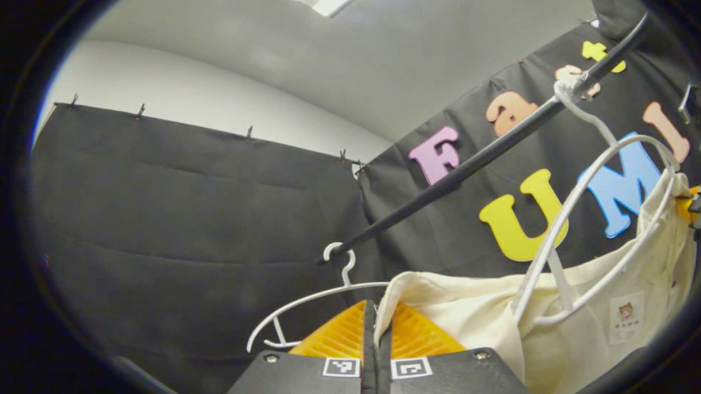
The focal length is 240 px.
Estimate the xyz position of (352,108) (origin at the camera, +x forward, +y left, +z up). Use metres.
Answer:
(2.333, -0.007, 1.078)

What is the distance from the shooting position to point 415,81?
2.01 meters

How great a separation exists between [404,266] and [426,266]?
0.358 feet

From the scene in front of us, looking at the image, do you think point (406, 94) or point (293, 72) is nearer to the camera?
point (293, 72)

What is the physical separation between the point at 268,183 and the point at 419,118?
7.218 feet

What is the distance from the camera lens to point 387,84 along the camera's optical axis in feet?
6.72

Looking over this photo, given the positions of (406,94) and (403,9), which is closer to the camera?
(403,9)

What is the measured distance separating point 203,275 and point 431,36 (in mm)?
2368

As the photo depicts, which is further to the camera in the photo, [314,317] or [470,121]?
[470,121]

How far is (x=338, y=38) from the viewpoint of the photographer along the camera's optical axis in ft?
4.87

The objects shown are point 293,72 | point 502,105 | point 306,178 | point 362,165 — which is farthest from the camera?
point 293,72

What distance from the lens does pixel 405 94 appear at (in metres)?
2.19

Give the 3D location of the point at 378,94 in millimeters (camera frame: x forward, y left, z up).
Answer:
(2170, -274, 1197)

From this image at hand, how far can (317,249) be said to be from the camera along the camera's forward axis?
36.65 inches

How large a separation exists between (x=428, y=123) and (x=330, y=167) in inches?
24.46

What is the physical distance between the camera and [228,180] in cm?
87.9

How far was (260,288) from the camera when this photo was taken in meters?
0.69

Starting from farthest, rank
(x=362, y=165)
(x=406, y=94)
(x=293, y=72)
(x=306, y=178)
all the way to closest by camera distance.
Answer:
(x=406, y=94) → (x=293, y=72) → (x=362, y=165) → (x=306, y=178)

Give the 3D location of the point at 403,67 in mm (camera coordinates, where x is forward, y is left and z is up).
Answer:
(1841, -476, 1387)

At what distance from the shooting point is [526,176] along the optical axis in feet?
2.29

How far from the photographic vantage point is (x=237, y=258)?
717 mm

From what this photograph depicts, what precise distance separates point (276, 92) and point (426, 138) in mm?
1409

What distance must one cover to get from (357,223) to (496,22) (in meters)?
2.34
